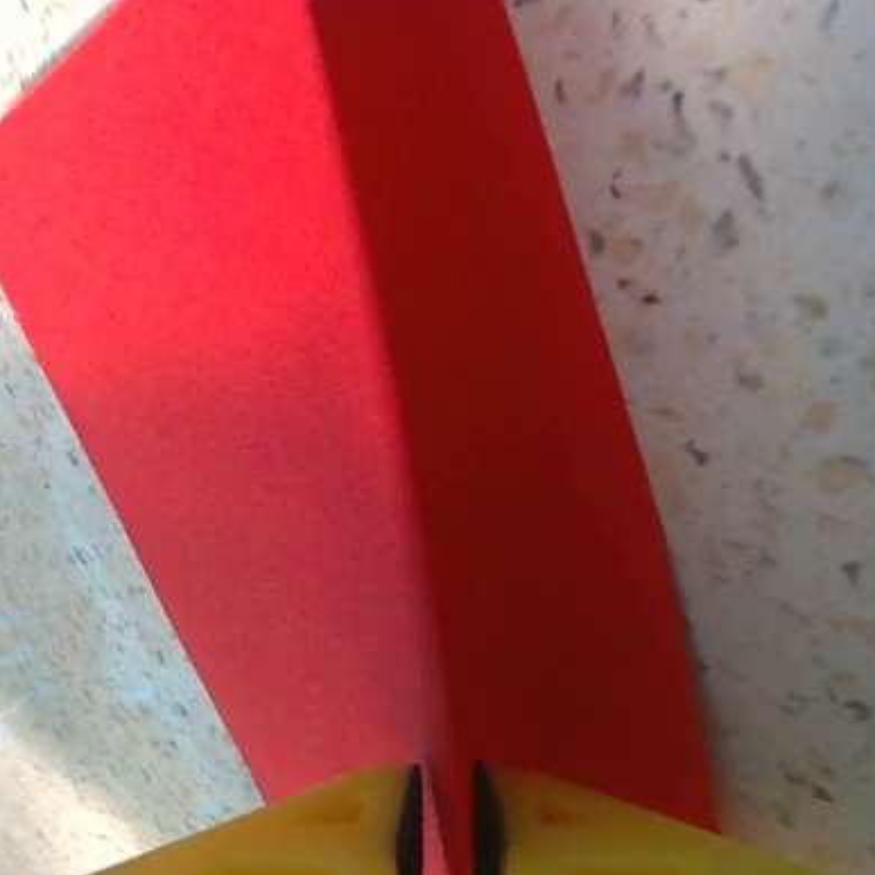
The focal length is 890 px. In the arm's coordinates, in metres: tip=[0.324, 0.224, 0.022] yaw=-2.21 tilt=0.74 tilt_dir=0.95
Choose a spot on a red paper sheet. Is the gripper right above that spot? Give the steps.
Red paper sheet: pixel (274, 231)
Going straight down, the gripper lands at: (531, 735)
Gap right in the picture: about -0.028 m
Gap up in the picture: about 0.055 m
Picture right, in the arm's axes = (cos(yaw), sin(yaw)) = (cos(-2.21), sin(-2.21)) = (-0.597, -0.803)
Picture up, in the arm's axes = (-sin(yaw), cos(yaw)) = (0.803, -0.597)
Move = gap right * picture right + gap up * picture up = -0.028 * (-0.597, -0.803) + 0.055 * (0.803, -0.597) = (0.061, -0.010) m
Goal = tip + move = (0.324, 0.224) + (0.061, -0.010) = (0.385, 0.214) m
Distance to move = sqrt(0.061^2 + (-0.010)^2) = 0.062 m
Lined up (within 0.02 m)? 0.062 >= 0.02, so no
